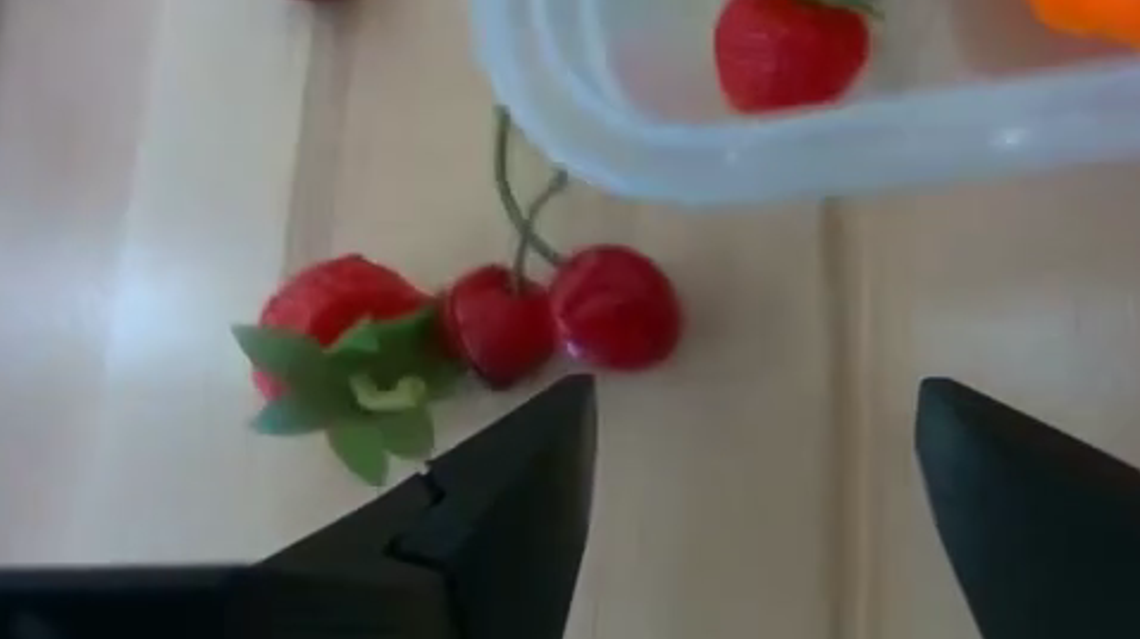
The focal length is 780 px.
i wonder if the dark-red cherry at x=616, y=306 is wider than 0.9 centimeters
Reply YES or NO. YES
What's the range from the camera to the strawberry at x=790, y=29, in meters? 0.128
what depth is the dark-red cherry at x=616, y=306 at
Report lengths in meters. 0.131
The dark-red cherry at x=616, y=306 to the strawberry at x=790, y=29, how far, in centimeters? 5.4
